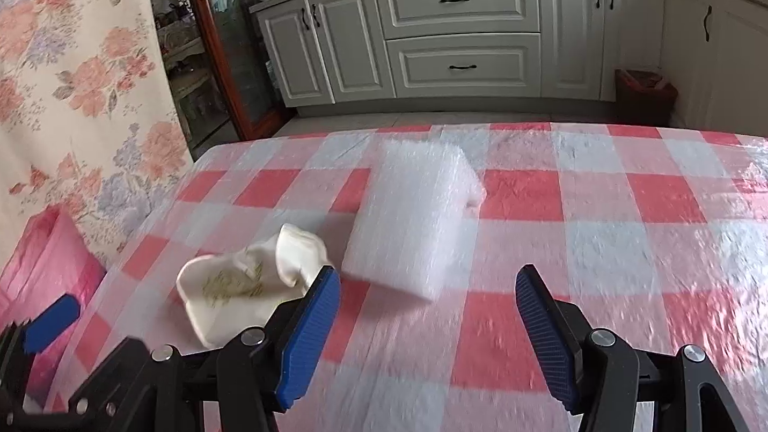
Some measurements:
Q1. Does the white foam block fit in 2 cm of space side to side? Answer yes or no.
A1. no

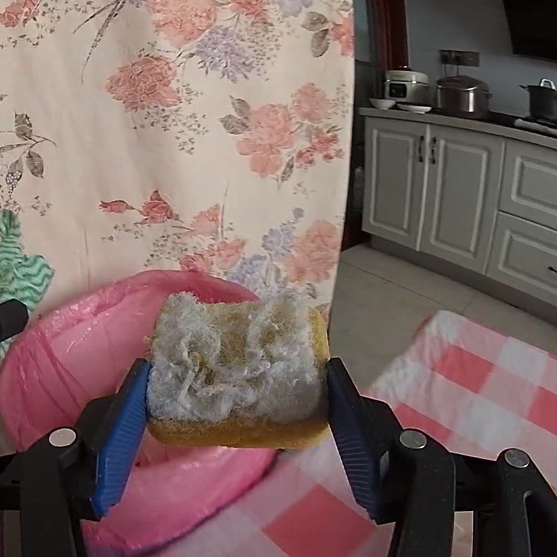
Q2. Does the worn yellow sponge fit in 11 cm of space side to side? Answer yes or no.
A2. yes

